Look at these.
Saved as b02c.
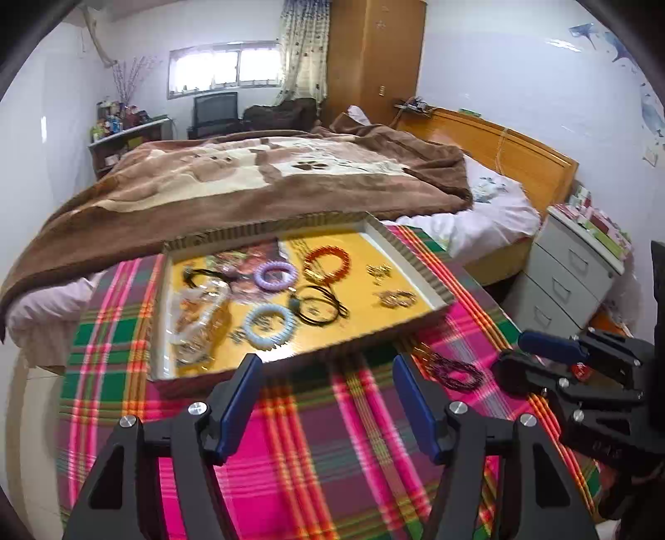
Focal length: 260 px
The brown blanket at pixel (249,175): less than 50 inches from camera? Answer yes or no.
yes
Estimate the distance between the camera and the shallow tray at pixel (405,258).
It's 13.9 inches away.
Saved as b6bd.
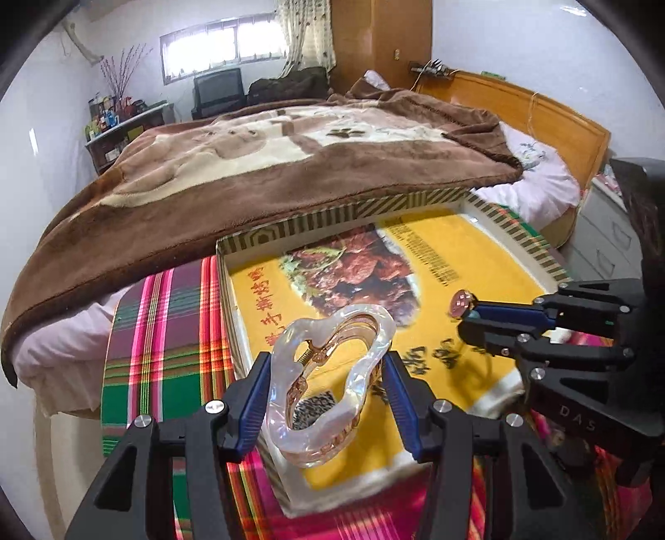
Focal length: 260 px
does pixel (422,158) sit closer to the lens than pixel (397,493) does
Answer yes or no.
no
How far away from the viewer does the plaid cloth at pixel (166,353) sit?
Roughly 7.2 inches.
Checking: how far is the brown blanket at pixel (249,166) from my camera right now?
Roughly 21.0 inches.
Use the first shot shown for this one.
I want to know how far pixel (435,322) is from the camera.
Its depth is about 11.2 inches.
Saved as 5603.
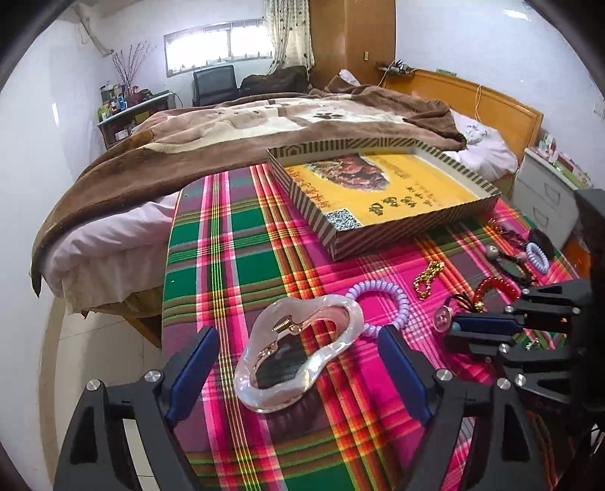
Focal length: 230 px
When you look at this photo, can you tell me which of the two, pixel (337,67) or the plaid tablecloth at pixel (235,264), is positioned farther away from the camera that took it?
Pixel (337,67), by depth.
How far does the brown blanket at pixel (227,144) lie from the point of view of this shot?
The brown blanket at pixel (227,144) sits about 22.5 inches away.
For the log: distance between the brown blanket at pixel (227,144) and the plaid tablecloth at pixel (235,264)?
About 20.3 inches.
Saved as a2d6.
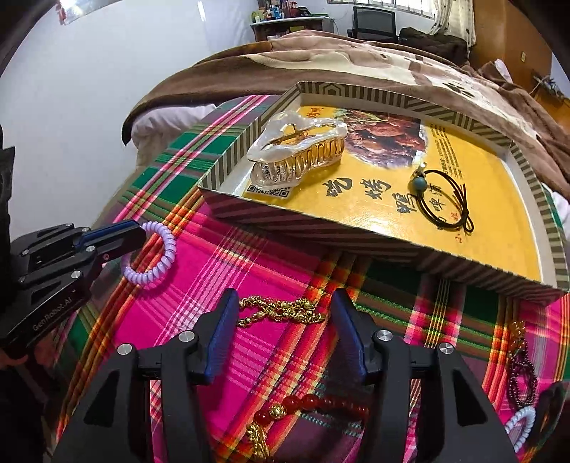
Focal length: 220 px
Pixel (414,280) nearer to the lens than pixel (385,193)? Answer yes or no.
yes
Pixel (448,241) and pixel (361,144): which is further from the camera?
Pixel (361,144) is more distant.
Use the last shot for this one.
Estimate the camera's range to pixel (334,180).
The camera is 6.8 inches from pixel (334,180).
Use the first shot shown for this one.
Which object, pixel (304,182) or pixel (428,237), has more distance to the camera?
Probably pixel (304,182).
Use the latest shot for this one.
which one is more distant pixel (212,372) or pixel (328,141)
Pixel (328,141) is deeper.
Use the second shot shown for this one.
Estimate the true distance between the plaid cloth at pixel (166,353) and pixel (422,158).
About 29.1 inches, straight-line.
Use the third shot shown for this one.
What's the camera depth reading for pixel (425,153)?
It's 15.6 inches away.
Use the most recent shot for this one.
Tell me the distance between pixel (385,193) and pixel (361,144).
Best guess: 2.8 inches.
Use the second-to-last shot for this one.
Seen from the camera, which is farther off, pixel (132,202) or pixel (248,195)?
Pixel (132,202) is more distant.
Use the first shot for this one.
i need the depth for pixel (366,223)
Looks like 16.7 inches.
